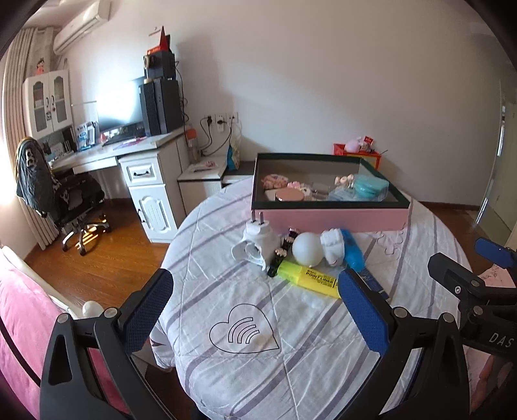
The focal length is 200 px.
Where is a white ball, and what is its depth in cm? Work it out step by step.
Position in the image: (306, 248)
Endpoints: (302, 232), (311, 267)
Size in the image = √((311 − 302)² + (267 − 232)²) = 36 px
Actual size ≈ 4.6 cm
Distance from the camera = focal length × actual size ÷ size in the image = 200 × 4.6 ÷ 36 = 25.6 cm
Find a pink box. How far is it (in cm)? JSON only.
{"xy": [326, 216], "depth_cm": 28.9}
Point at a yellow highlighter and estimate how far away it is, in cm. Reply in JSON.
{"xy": [311, 279], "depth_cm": 21.7}
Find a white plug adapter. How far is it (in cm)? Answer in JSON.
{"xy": [259, 242], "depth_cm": 24.0}
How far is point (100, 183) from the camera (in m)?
1.757
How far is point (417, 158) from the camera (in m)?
1.339
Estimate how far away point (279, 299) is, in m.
0.210
